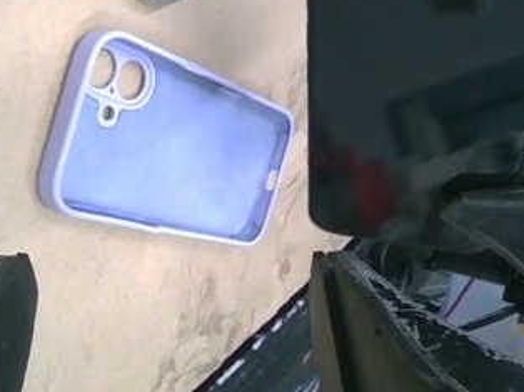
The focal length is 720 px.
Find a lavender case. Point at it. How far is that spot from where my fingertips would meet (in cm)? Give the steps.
Where the fingertips would meet: at (175, 266), depth ≈ 14.8 cm
Lavender case: at (164, 155), depth ≈ 32.9 cm
Forward = object depth − fingertip depth = 32.9 − 14.8 = 18.1 cm
Right of the fingertips ≈ -1.4 cm
Down from the fingertips ≈ -2.0 cm
Distance = √(forward² + right² + down²) = √(18.1² + (-1.4)² + (-2.0)²) = 18.3 cm
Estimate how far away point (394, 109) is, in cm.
22.9
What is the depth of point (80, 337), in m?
0.308
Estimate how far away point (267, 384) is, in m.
0.431
